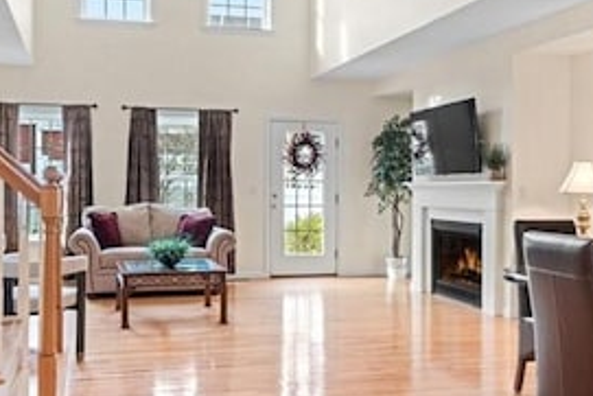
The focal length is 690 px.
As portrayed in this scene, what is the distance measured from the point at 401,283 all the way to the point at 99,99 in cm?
423

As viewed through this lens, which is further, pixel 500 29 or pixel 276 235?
pixel 276 235

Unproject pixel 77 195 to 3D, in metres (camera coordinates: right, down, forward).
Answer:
(-2.59, -0.03, 7.91)

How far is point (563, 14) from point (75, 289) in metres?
4.29

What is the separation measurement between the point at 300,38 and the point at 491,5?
12.5 feet

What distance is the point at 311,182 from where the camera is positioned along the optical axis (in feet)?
29.6

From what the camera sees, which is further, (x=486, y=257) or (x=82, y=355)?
(x=486, y=257)

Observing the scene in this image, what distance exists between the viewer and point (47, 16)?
25.7ft

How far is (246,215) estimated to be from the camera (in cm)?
866

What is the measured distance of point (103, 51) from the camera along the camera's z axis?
318 inches

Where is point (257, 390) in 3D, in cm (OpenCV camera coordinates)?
(-24, 110, 394)

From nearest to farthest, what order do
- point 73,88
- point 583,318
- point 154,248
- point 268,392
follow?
point 583,318, point 268,392, point 154,248, point 73,88

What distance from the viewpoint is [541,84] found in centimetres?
623

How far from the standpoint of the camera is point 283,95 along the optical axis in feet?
28.8

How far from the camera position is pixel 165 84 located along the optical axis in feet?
27.3

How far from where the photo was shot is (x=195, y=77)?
8436mm

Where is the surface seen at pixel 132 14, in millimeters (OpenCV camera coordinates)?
(-2049, -2277, 8352)

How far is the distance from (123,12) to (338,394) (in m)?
6.07

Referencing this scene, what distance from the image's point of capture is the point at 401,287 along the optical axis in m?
8.04

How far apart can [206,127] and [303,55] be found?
1586 mm

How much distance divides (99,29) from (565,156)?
209 inches

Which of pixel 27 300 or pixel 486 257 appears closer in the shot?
pixel 27 300

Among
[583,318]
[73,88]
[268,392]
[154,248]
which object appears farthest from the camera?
[73,88]
